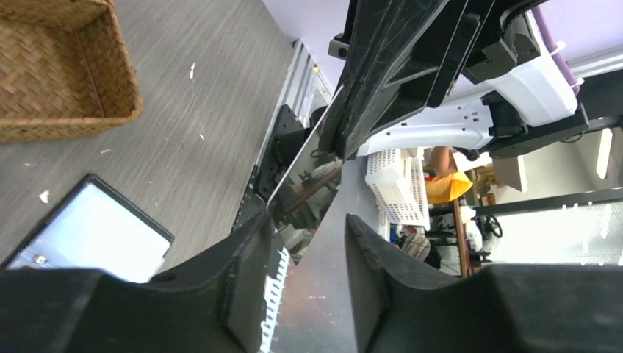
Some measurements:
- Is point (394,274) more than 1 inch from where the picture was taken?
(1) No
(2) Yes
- 2
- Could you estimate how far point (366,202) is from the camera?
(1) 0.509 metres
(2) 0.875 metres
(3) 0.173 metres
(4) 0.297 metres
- 2
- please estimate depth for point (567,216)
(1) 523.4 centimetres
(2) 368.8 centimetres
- 2
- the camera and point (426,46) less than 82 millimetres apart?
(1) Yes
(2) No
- 2
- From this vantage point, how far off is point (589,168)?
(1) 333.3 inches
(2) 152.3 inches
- 2
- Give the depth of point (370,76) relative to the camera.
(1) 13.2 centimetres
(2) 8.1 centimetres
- 1
